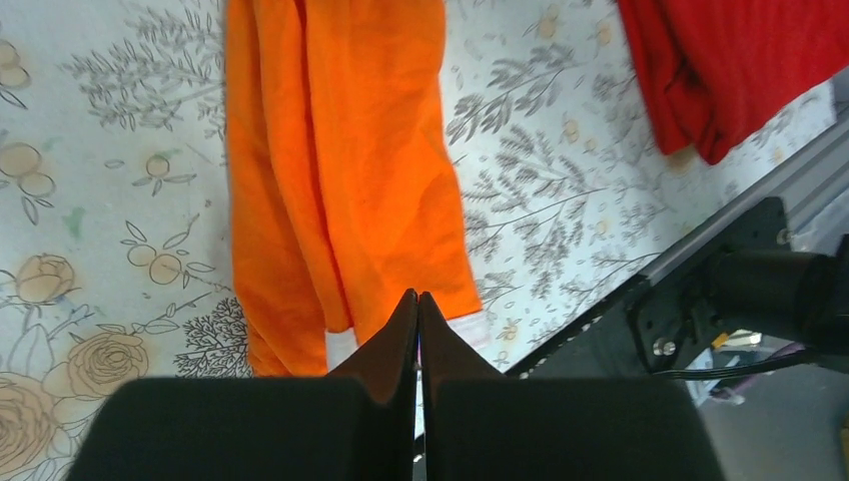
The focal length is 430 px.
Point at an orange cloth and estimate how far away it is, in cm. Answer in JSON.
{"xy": [348, 214], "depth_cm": 18.0}
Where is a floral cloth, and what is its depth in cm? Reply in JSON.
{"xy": [122, 311], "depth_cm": 17.2}
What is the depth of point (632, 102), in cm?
29.1
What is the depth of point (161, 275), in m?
0.18
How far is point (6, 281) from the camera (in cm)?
15.6
